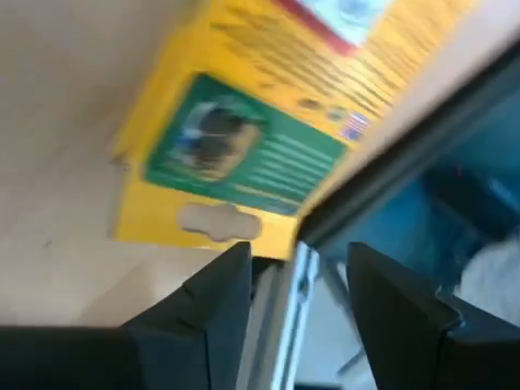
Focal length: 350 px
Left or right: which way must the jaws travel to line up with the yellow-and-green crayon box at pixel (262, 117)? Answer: left
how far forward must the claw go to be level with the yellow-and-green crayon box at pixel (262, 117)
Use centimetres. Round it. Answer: 1
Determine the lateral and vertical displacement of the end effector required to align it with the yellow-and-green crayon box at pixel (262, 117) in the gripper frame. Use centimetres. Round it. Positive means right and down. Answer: (-1, -4)
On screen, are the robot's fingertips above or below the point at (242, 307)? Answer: above
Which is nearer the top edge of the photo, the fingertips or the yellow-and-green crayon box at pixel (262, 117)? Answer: the yellow-and-green crayon box at pixel (262, 117)
